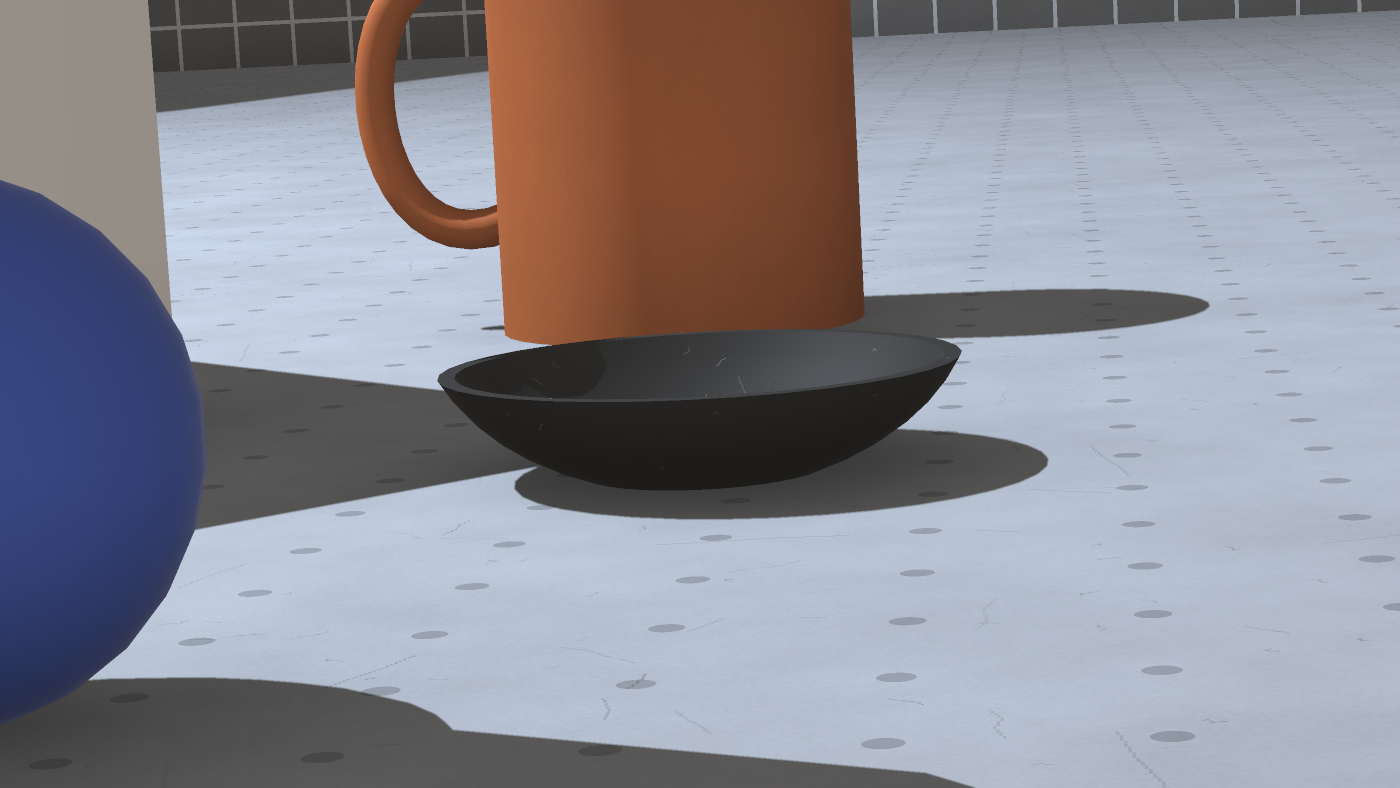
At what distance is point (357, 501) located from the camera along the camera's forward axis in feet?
1.81

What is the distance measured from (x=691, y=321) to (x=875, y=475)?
202mm

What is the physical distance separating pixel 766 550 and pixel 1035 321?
0.28 meters

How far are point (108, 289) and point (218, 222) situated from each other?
0.83 metres

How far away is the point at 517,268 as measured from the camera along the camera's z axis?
2.520ft

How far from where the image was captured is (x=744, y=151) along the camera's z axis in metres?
0.74

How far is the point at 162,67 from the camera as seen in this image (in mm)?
3233

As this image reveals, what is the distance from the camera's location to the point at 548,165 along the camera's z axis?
2.469ft

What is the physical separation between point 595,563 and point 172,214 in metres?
0.80

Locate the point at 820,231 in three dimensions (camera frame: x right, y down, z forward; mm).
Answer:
(29, -39, 759)

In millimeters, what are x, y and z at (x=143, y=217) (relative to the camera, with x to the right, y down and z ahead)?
(-113, -36, 643)

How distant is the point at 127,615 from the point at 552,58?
1.253 feet

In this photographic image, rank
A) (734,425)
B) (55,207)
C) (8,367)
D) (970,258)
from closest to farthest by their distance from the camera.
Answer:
(8,367)
(55,207)
(734,425)
(970,258)

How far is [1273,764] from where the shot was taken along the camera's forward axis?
0.35 m

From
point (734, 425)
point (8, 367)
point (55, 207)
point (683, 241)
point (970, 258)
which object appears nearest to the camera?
point (8, 367)

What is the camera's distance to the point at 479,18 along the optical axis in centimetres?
319.1

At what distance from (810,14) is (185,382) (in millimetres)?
386

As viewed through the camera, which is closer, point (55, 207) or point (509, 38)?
point (55, 207)

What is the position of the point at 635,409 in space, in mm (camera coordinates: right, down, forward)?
(-11, 3, 519)

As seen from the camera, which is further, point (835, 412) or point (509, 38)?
point (509, 38)

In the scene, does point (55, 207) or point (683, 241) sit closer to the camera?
point (55, 207)

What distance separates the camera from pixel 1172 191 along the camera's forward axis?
1.11 metres

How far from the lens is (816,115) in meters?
0.76
